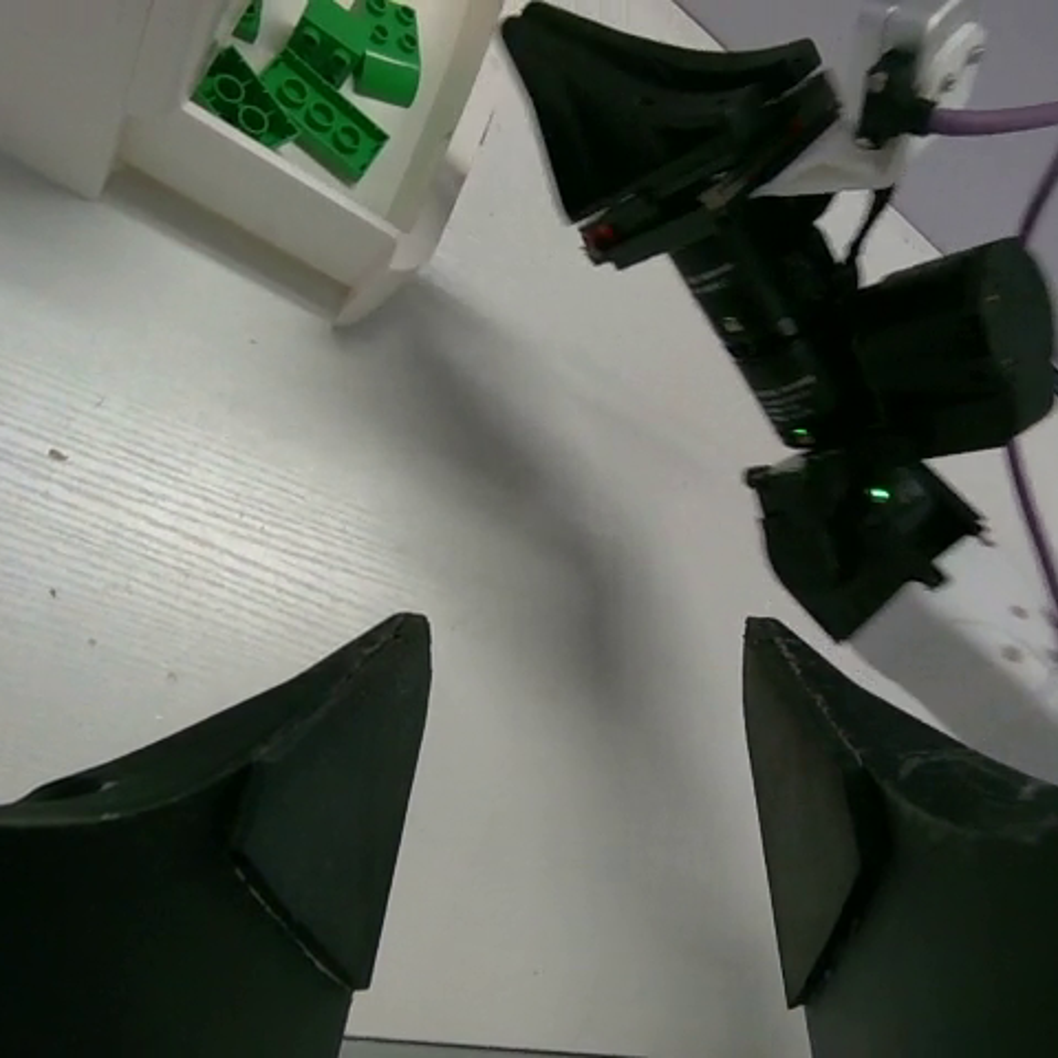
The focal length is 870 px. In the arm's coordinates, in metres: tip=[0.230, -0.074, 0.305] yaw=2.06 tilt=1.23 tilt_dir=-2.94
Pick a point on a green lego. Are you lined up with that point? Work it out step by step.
Green lego: at (338, 133)
Where the gripper would land if lowered straight down: (173, 700)
Error right in the image ≈ 0.036 m
Error up in the image ≈ 0.285 m
Image right, in the arm's axes = (cos(yaw), sin(yaw)) = (cos(2.06), sin(2.06)) = (-0.470, 0.883)
Image up, in the arm's axes = (-sin(yaw), cos(yaw)) = (-0.883, -0.470)
Move = error right × image right + error up × image up = 0.036 × (-0.470, 0.883) + 0.285 × (-0.883, -0.470) = (-0.269, -0.102) m
Target = tip + move = (0.230, -0.074) + (-0.269, -0.102) = (-0.039, -0.176) m
Length of the move = √((-0.269)² + (-0.102)²) = 0.288 m
Lined up (within 0.02 m)? 0.288 ≥ 0.02, so no
